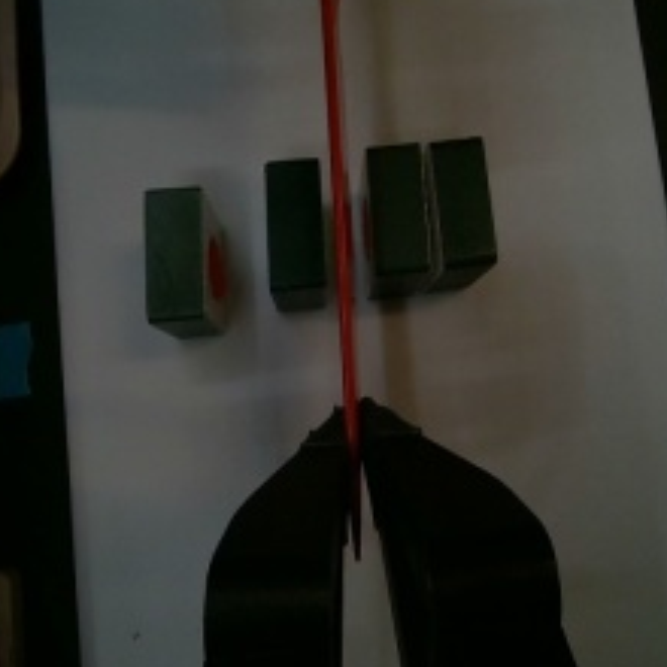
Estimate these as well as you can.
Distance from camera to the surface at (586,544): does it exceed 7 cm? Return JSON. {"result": true}
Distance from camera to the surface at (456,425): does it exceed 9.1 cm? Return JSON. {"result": true}
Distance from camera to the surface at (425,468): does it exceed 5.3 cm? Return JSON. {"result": true}
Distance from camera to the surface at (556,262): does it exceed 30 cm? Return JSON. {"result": false}
